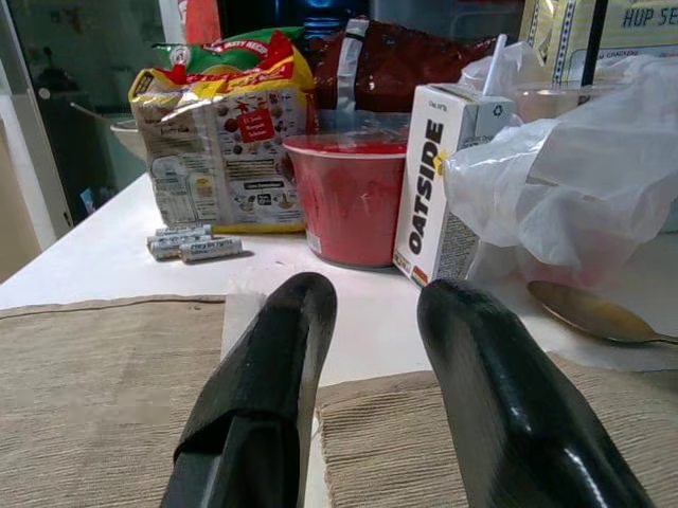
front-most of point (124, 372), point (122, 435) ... point (122, 435)
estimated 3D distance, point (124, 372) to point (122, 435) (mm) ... 44
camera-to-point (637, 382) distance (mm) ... 195
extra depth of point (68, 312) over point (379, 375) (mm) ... 55
